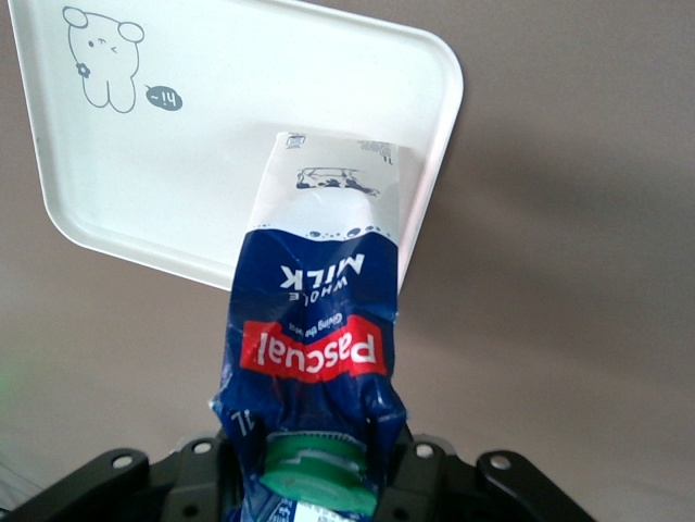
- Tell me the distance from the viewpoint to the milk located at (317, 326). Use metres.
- 0.141 m, roughly.
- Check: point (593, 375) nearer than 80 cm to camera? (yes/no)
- Yes.
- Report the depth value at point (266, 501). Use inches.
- The depth is 4.9 in.
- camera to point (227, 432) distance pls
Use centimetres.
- Approximately 11.8 cm.
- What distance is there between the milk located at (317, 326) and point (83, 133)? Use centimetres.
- Close to 30.4 cm.
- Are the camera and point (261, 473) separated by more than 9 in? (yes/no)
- No.
